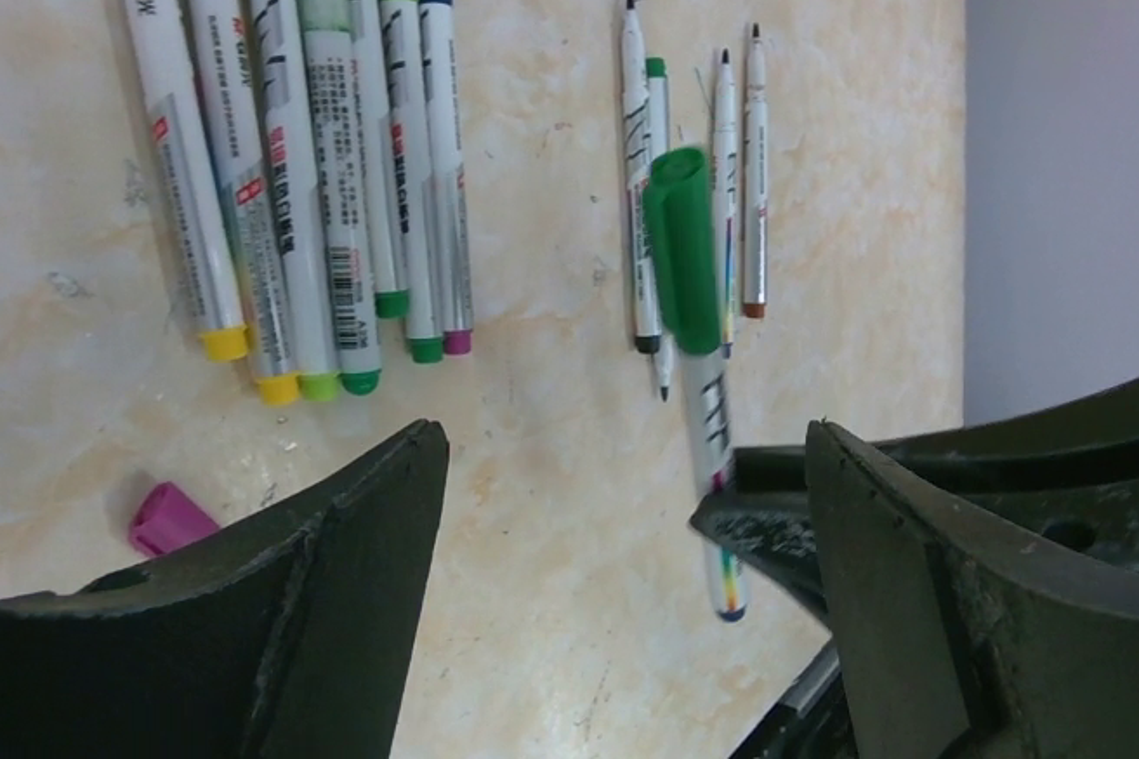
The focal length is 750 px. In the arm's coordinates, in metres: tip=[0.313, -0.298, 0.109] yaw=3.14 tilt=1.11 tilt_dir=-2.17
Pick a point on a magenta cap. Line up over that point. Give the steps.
Magenta cap: at (169, 525)
Going straight down, the gripper lands at: (368, 403)
Offset right in the picture ≈ -0.055 m
Offset up in the picture ≈ -0.022 m
Picture right, in the arm's axes = (cos(yaw), sin(yaw)) = (cos(3.14), sin(3.14)) = (-1.000, 0.002)
Picture up, in the arm's axes = (-sin(yaw), cos(yaw)) = (-0.002, -1.000)
Move = offset right * picture right + offset up * picture up = -0.055 * (-1.000, 0.002) + (-0.022) * (-0.002, -1.000) = (0.055, 0.022) m
New position = tip + move = (0.313, -0.298) + (0.055, 0.022) = (0.368, -0.276) m
Length of the move = sqrt(0.055^2 + 0.022^2) = 0.059 m
Lined up before the move (within 0.02 m)? 0.059 >= 0.02, so no
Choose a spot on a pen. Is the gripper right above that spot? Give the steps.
Pen: at (198, 245)
Going straight down, the gripper lands at: (368, 403)
Offset right in the picture ≈ -0.049 m
Offset up in the picture ≈ 0.040 m
Picture right, in the arm's axes = (cos(yaw), sin(yaw)) = (cos(3.14), sin(3.14)) = (-1.000, 0.002)
Picture up, in the arm's axes = (-sin(yaw), cos(yaw)) = (-0.002, -1.000)
Move = offset right * picture right + offset up * picture up = -0.049 * (-1.000, 0.002) + 0.040 * (-0.002, -1.000) = (0.049, -0.040) m
New position = tip + move = (0.313, -0.298) + (0.049, -0.040) = (0.362, -0.338) m
Length of the move = sqrt(0.049^2 + (-0.040)^2) = 0.063 m
Lined up (within 0.02 m)? 0.063 >= 0.02, so no
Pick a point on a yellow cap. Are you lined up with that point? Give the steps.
Yellow cap: at (224, 343)
Going straight down, the gripper lands at: (368, 403)
Offset right in the picture ≈ -0.042 m
Offset up in the picture ≈ 0.018 m
Picture right, in the arm's axes = (cos(yaw), sin(yaw)) = (cos(3.14), sin(3.14)) = (-1.000, 0.002)
Picture up, in the arm's axes = (-sin(yaw), cos(yaw)) = (-0.002, -1.000)
Move = offset right * picture right + offset up * picture up = -0.042 * (-1.000, 0.002) + 0.018 * (-0.002, -1.000) = (0.042, -0.018) m
New position = tip + move = (0.313, -0.298) + (0.042, -0.018) = (0.355, -0.316) m
Length of the move = sqrt(0.042^2 + (-0.018)^2) = 0.046 m
Lined up (within 0.02 m)? 0.046 >= 0.02, so no
